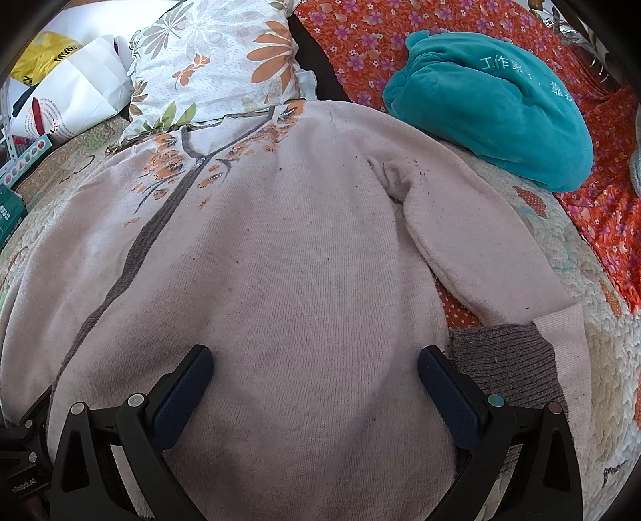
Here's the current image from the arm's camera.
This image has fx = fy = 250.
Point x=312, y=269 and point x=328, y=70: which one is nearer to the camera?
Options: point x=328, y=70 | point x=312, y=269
point x=312, y=269
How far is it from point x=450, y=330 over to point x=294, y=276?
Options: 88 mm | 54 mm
88 mm
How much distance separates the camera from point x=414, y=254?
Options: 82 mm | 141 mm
141 mm
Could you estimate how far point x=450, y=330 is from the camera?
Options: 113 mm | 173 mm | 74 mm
113 mm
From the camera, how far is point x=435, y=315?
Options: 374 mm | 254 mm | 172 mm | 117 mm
117 mm
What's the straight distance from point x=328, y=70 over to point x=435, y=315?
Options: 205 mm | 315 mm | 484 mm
484 mm
